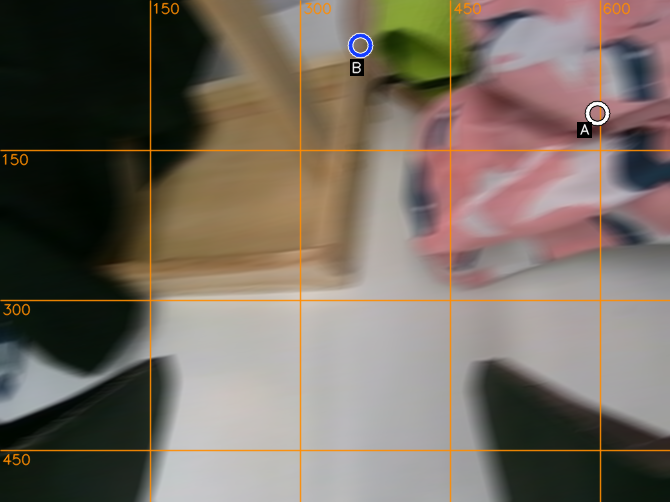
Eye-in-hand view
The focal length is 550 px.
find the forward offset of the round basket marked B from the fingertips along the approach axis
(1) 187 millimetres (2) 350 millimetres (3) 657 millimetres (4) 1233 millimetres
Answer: 2
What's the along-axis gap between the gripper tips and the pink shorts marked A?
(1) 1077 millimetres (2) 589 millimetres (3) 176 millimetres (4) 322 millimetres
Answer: 3
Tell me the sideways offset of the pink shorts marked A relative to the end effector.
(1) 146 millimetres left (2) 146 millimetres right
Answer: 2
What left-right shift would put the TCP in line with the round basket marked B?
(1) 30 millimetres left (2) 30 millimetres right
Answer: 2
